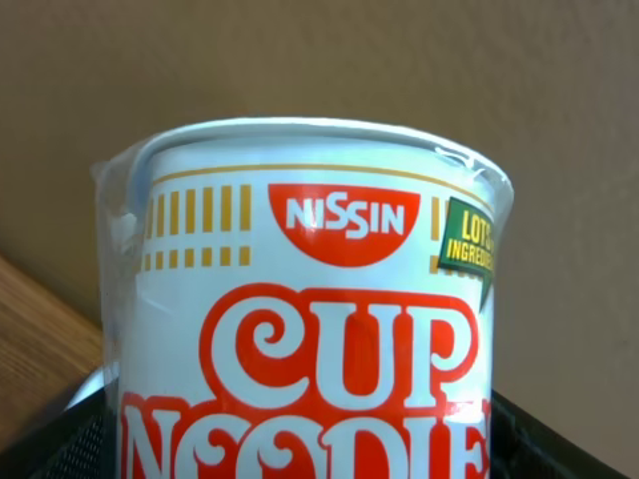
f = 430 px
The camera sees pixel <623, 394> at a depth of 0.214 m.
Checking pixel <557, 115> against pixel <631, 422>, the farther from the camera turns out to be pixel <631, 422>.
From the lens, pixel <402, 358> is about 0.065 m away.
Looking through the camera, pixel <254, 414> is about 0.061 m away.
In the real scene, pixel <402, 358> and pixel <631, 422> are separated by 0.229 m, point to point.
Pixel <91, 433> sits 0.070 m from the camera.
From the lens, pixel <424, 161> is about 0.068 m away.
